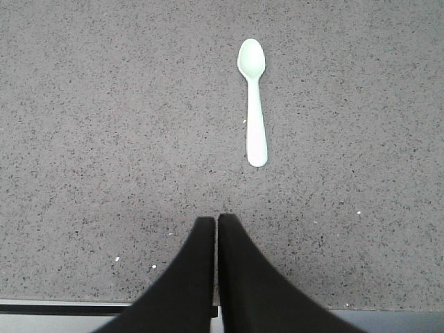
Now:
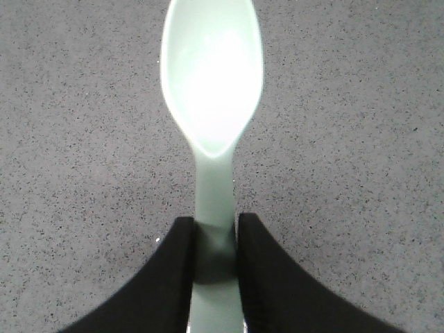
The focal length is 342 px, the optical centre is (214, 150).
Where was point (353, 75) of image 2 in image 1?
[405, 26]
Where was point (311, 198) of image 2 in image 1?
[355, 143]
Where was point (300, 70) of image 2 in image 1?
[350, 17]
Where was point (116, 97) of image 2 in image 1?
[156, 30]
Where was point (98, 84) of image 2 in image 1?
[138, 17]
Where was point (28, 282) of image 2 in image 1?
[55, 198]
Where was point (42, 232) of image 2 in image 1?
[73, 152]
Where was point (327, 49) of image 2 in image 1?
[379, 0]
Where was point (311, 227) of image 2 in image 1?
[353, 172]
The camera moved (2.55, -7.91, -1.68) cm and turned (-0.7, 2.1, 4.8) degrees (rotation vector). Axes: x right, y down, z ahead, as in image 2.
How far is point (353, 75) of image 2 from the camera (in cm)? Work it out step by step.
Match in image 1: (405, 26)
Lens distortion: small
Corrected for the turn = (405, 26) rotated by (0.7, -2.1, -4.8) degrees = (379, 9)
Parallax in y = 9 - 75 = -66 px
Pixels from centre = 9 - 150 = -141 px
Depth = (focal length * move down - pixels from centre * move ahead) / parallax = (342 * (-7.91) - (-141) * (-1.68)) / (-66) = (-2705.22 - 236.88) / (-66) = -2942.1 / (-66) = 44.6 cm
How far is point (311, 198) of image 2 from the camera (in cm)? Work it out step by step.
Match in image 1: (355, 143)
Lens distortion: small
Corrected for the turn = (355, 143) rotated by (0.7, -2.1, -4.8) degrees = (339, 128)
Parallax in y = 128 - 198 = -70 px
Pixels from centre = 128 - 150 = -22 px
Depth = (focal length * move down - pixels from centre * move ahead) / parallax = (342 * (-7.91) - (-22) * (-1.68)) / (-70) = (-2705.22 - 36.96) / (-70) = -2742.18 / (-70) = 39.2 cm
